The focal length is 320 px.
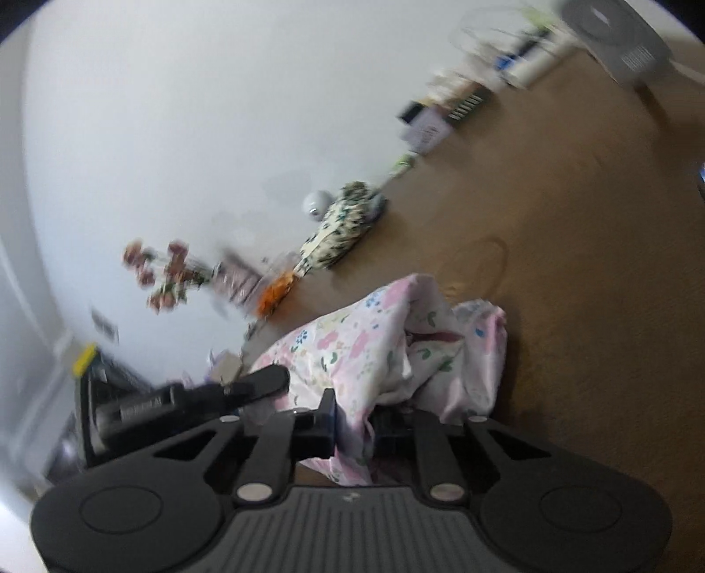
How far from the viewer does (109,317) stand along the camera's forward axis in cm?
208.5

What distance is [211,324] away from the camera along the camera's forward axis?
5.241ft

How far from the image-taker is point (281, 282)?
1.02 m

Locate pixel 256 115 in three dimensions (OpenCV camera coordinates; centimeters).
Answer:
(-25.5, -54.8, 73.5)

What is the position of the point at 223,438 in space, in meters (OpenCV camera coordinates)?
(-0.032, 0.030, 0.075)

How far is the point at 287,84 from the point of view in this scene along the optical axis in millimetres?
655

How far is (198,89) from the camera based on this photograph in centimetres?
69.6

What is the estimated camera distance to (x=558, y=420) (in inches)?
3.85

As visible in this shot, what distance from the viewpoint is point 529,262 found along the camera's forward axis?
0.16 meters

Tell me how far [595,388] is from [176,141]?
1.17 meters

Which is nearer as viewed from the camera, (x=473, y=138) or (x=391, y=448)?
(x=391, y=448)

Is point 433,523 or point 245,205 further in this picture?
point 245,205

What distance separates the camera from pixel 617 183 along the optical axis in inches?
4.92

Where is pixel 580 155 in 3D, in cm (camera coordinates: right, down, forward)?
(16.0, -11.3, 16.5)

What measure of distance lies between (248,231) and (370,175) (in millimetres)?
484

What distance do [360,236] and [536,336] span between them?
48.7cm

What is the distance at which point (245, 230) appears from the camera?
1.06 m

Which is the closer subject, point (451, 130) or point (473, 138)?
point (473, 138)

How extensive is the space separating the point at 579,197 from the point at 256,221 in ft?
3.30

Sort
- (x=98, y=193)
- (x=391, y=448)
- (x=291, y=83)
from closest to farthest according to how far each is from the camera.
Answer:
(x=391, y=448) < (x=291, y=83) < (x=98, y=193)

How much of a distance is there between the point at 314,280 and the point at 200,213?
642 mm

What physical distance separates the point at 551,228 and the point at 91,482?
0.22 meters

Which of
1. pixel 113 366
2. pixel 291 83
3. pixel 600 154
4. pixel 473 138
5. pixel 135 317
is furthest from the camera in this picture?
pixel 113 366
